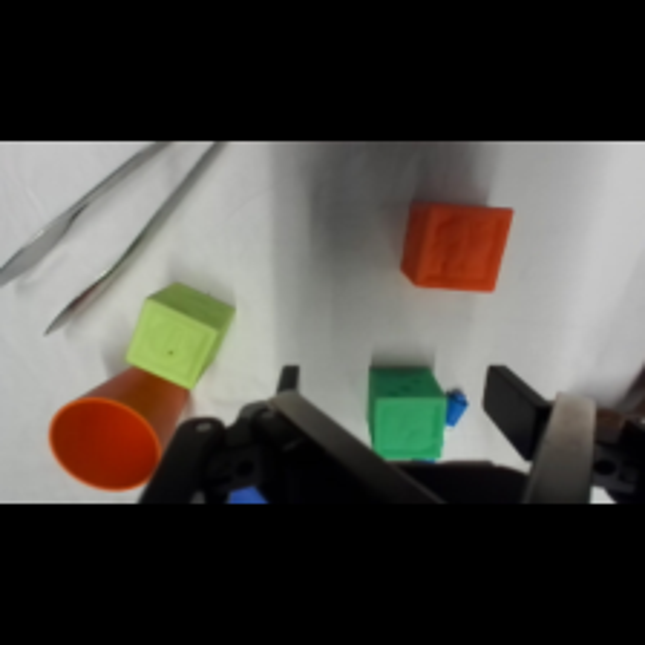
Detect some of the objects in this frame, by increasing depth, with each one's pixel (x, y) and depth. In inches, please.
1. red cube: [447, 246], 9.0 in
2. green cube: [182, 329], 9.8 in
3. green cube: [407, 407], 10.4 in
4. orange cup: [113, 439], 11.3 in
5. small blue object: [456, 407], 12.0 in

